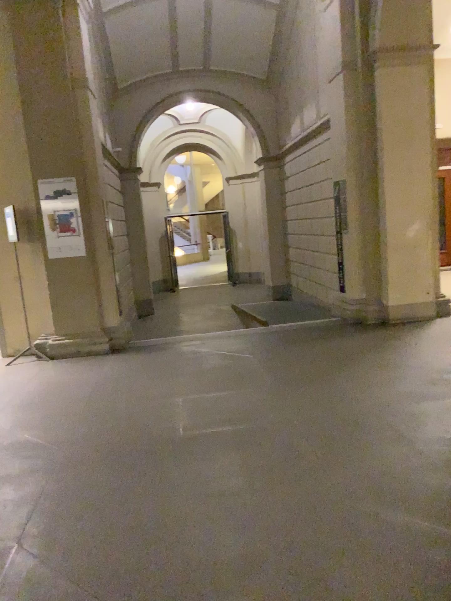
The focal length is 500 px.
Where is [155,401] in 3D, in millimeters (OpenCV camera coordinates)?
(-571, 884, 4098)

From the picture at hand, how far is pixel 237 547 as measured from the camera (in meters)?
2.20

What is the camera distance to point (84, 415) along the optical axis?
391 cm

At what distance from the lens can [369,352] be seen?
497cm

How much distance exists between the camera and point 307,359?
16.1ft

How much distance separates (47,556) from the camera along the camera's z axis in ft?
7.38

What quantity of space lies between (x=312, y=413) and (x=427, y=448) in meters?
0.88

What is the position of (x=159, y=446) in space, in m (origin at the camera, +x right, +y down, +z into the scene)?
(-0.42, 1.00, 3.26)

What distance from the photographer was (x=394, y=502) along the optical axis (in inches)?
95.2

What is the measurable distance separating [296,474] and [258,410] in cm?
98

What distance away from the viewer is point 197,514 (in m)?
2.47

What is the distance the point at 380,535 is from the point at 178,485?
1.09 meters

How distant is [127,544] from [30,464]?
117 centimetres

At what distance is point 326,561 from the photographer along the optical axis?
6.76 feet

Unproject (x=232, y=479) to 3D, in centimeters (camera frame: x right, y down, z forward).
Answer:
(4, 103, 278)

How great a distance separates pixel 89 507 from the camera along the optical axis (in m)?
2.61
